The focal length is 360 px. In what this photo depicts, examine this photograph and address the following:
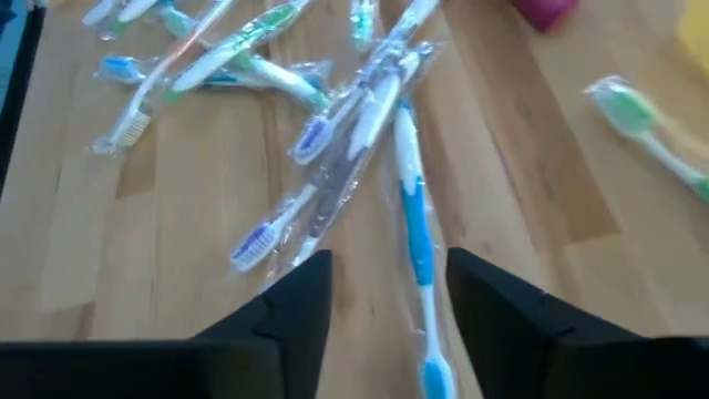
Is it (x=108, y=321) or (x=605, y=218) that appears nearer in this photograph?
(x=605, y=218)

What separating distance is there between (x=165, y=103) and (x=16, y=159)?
5.35 inches

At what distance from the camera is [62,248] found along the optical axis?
0.808ft

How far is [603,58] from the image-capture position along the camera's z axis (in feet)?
0.713

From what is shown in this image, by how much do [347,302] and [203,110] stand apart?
0.179 metres

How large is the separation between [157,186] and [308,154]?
114mm

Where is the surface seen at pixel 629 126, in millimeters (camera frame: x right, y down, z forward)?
(142, -38, 188)

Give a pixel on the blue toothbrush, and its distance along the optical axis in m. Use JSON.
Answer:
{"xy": [415, 223], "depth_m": 0.195}

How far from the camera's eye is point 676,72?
205 mm

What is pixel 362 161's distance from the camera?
8.50 inches

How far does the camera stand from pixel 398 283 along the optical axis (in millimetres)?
193

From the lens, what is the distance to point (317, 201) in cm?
21.7

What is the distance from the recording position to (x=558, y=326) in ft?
0.198

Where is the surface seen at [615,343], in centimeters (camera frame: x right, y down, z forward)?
(3.2, 1.8, 4.5)

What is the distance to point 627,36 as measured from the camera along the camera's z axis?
220mm

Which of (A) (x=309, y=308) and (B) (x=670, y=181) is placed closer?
(A) (x=309, y=308)

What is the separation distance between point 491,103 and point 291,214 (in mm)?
140

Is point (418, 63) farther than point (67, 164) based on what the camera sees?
No
